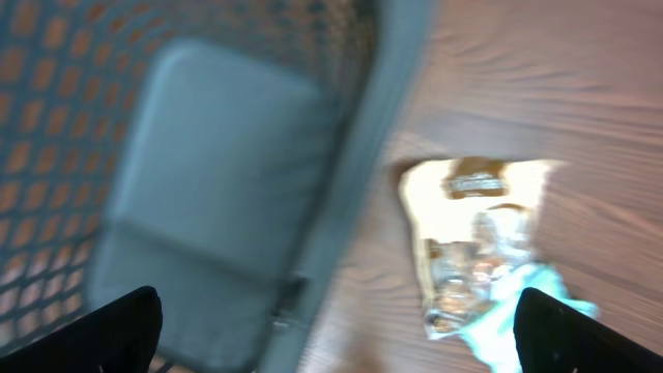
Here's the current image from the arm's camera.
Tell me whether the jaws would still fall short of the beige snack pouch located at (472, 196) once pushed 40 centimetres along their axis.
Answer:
no
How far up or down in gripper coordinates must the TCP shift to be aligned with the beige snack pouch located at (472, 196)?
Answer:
down: 8.7 centimetres
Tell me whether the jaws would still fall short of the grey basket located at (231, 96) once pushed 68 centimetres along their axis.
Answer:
no
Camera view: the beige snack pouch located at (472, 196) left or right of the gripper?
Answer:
right
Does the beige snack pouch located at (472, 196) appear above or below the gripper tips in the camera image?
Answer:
above
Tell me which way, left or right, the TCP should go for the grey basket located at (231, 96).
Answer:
left
